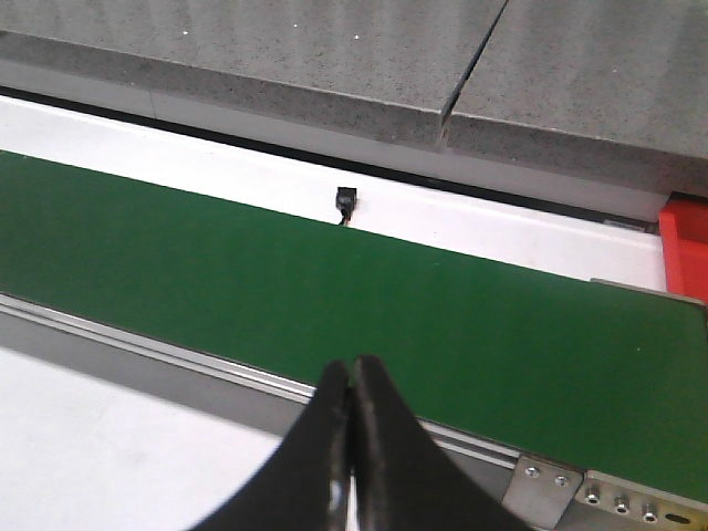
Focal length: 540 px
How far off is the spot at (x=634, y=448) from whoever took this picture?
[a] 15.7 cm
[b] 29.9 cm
[b] 29.9 cm
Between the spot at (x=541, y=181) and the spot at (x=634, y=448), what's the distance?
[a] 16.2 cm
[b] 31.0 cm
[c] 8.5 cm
[b] 31.0 cm
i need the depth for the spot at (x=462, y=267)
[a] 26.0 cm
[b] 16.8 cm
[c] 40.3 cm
[c] 40.3 cm
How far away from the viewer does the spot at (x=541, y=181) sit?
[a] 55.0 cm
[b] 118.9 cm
[a] 55.0 cm
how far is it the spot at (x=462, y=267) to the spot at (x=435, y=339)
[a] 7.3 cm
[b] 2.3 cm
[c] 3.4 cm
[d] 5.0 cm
[a] 7.3 cm
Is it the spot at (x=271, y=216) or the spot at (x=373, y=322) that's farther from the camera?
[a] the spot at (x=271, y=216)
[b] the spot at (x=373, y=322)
[a] the spot at (x=271, y=216)
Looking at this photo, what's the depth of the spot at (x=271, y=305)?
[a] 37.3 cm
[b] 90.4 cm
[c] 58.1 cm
[a] 37.3 cm
